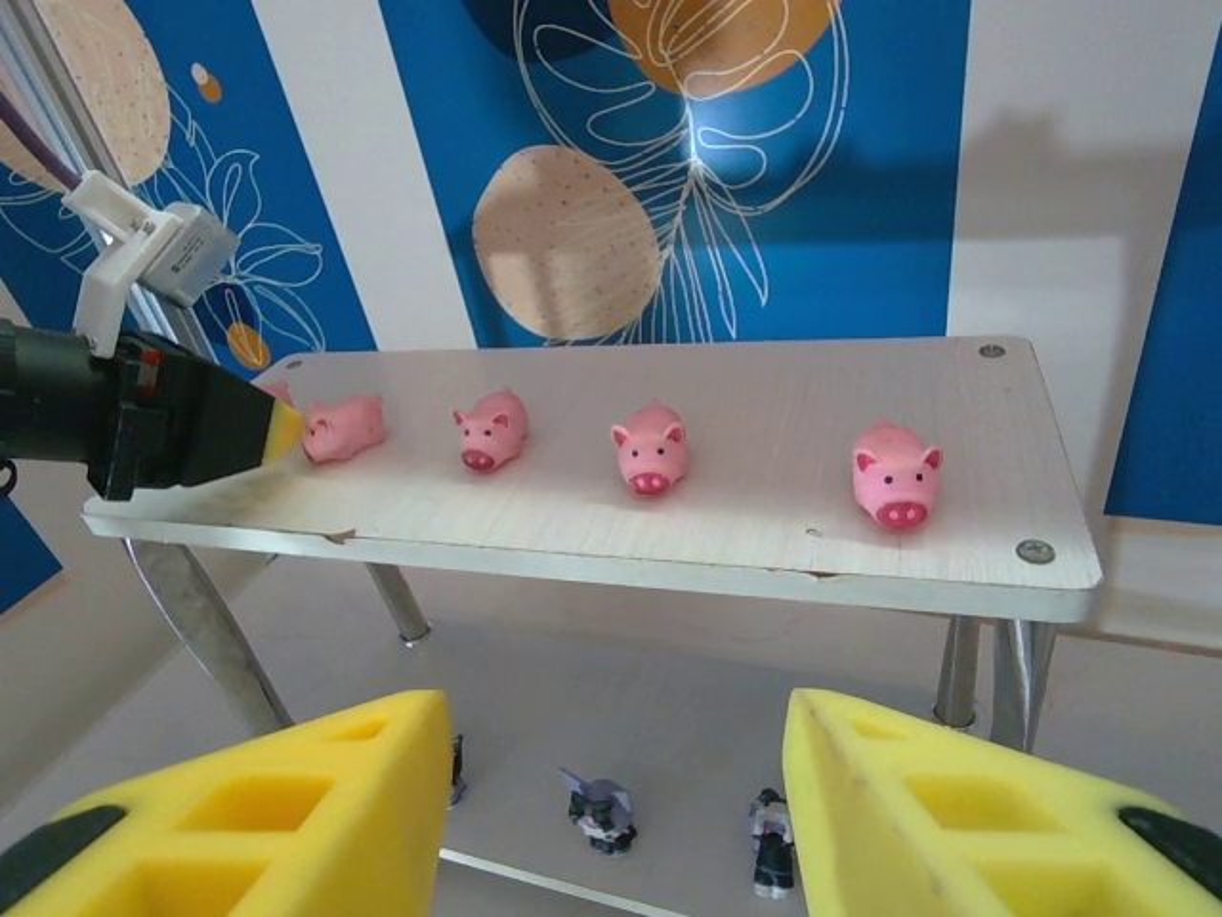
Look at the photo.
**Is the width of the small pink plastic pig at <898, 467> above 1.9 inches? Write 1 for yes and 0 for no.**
0

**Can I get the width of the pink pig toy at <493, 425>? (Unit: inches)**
~1.4 inches

